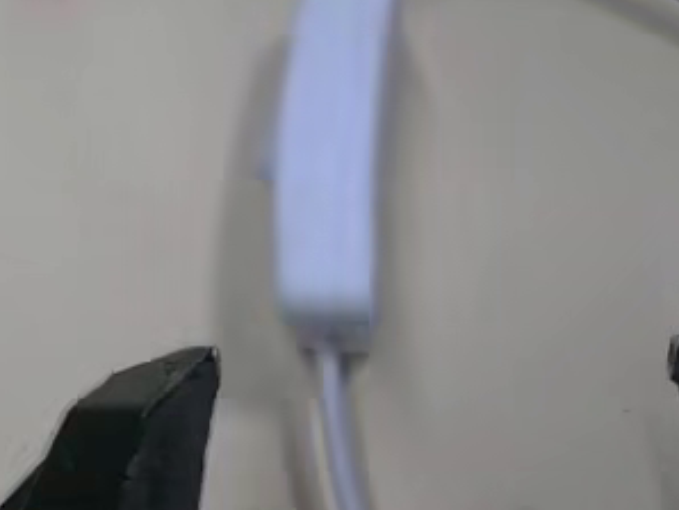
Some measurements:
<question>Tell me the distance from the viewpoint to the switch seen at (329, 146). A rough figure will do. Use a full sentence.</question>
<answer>Seen from the camera, the switch seen at (329, 146) lies at a depth of 0.13 m.</answer>
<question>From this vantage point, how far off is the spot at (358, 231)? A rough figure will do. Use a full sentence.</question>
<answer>From the lens, the spot at (358, 231) is about 0.13 m away.</answer>
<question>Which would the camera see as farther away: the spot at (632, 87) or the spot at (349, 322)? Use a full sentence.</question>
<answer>As for the spot at (632, 87) and the spot at (349, 322), the farther away is the spot at (632, 87).</answer>
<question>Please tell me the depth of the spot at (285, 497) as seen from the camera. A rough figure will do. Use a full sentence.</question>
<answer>From the lens, the spot at (285, 497) is about 0.14 m away.</answer>
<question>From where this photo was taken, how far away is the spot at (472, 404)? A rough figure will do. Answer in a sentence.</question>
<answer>The camera's distance to the spot at (472, 404) comes out to 0.15 m.</answer>
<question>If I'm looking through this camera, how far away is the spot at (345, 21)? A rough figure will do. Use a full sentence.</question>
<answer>Looking through the camera, the spot at (345, 21) is about 0.14 m away.</answer>
